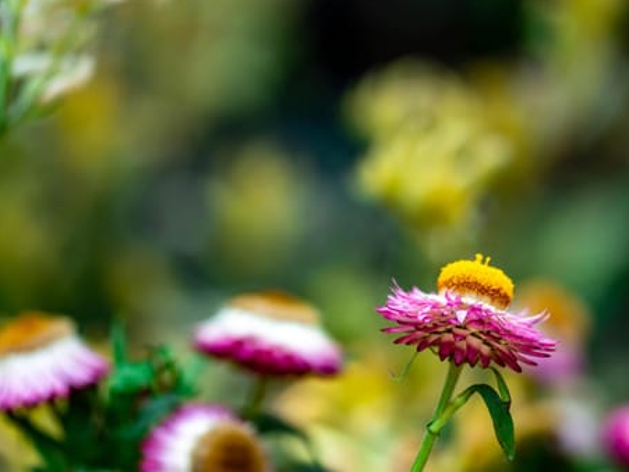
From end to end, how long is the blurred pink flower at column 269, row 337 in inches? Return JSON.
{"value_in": 1.4}
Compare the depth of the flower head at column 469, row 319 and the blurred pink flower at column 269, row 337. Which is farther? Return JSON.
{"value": "blurred pink flower"}
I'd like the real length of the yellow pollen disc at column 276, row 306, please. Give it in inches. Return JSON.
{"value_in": 0.9}
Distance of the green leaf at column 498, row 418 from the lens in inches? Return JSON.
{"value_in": 13.2}
